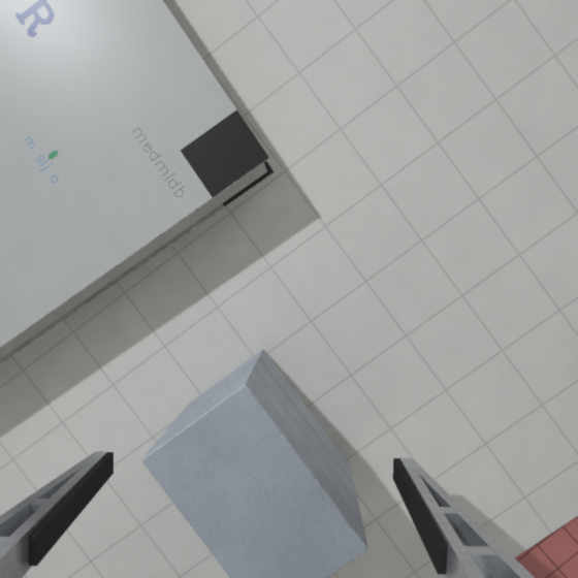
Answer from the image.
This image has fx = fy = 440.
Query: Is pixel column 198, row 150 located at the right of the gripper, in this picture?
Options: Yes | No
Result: No
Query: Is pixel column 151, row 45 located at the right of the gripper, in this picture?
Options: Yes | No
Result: No
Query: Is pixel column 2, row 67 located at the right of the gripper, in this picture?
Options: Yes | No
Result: No
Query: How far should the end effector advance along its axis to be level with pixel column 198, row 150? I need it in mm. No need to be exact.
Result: 12 mm
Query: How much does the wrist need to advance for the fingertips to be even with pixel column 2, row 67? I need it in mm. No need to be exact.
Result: 15 mm
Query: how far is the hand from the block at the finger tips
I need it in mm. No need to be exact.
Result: 19 mm
